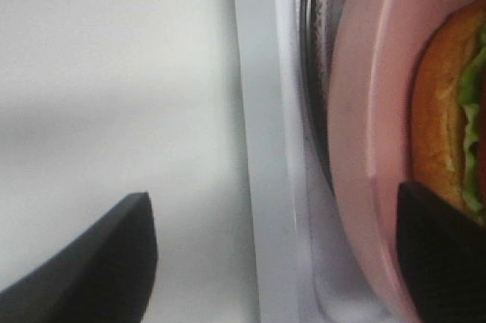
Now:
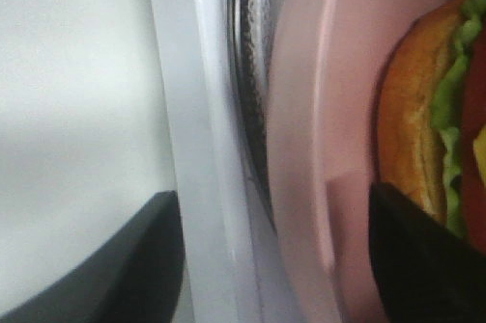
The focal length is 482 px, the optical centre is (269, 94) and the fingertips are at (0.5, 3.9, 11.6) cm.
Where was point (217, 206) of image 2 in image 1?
[283, 156]
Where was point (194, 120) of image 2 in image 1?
[267, 88]
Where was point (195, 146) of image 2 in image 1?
[266, 109]
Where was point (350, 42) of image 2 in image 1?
[394, 32]
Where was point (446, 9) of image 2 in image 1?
[477, 6]
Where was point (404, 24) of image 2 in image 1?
[440, 17]
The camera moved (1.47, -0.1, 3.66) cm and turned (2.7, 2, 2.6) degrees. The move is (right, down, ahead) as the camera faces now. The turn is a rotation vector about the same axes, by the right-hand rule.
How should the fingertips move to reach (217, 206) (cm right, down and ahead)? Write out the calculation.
Same point in image 1: (283, 156)
Lens distortion: small
Without the rotation = (283, 156) rotated by (-2.7, -2, -2.6) degrees = (270, 179)
Disparity in x = 270 - 217 = 53 px
Pixels from centre = 270 - 269 = 1 px
Depth = (focal length × move right - pixels from centre × move ahead) / disparity = (482 × 1.47 - 1 × 3.66) / 53 = (708.54 - 3.66) / 53 = 704.88 / 53 = 13.3 cm
Right of the camera = (x - centre x) × depth / focal length = (217 - 269) × 13.3 / 482 = -1.4 cm
Down from the camera = (y - centre y) × depth / focal length = (206 - 94) × 13.3 / 482 = 3.1 cm
From the fingertips = (right, down, depth) - fingertips = (-1.4, 3.1, 13.3) - (0.5, 3.9, 11.6) = (-1.9, -0.8, 1.7) cm
Would the fingertips close on that exact spot? no
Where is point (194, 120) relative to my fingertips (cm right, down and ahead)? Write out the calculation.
Same point in image 1: (267, 88)
Lens distortion: small
Without the rotation = (267, 88) rotated by (-2.7, -2, -2.6) degrees = (250, 111)
Disparity in x = 250 - 194 = 56 px
Pixels from centre = 250 - 269 = -19 px
Depth = (focal length × move right - pixels from centre × move ahead) / disparity = (482 × 1.47 - (-19) × 3.66) / 56 = (708.54 - (-69.54)) / 56 = 778.08 / 56 = 13.9 cm
Right of the camera = (x - centre x) × depth / focal length = (194 - 269) × 13.9 / 482 = -2.2 cm
Down from the camera = (y - centre y) × depth / focal length = (120 - 94) × 13.9 / 482 = 0.7 cm
From the fingertips = (right, down, depth) - fingertips = (-2.2, 0.7, 13.9) - (0.5, 3.9, 11.6) = (-2.7, -3.2, 2.3) cm
Would the fingertips close on that exact spot? no
